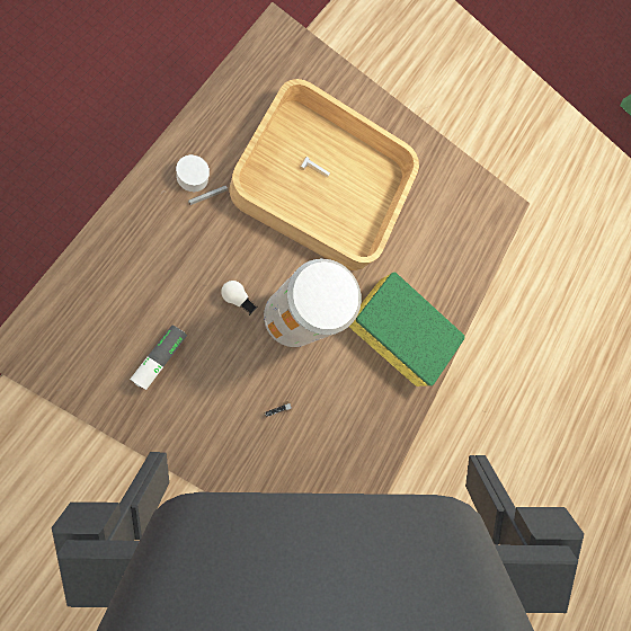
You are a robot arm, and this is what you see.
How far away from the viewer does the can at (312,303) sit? About 390 millimeters.
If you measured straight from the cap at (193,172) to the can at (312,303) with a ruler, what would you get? Straight line: 210 millimeters.
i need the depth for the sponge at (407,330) Maybe 506 millimeters.
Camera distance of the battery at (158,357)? 447 millimeters from the camera.
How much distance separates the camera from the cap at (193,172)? Depth: 486 millimeters.
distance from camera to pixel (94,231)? Roughly 466 millimeters.
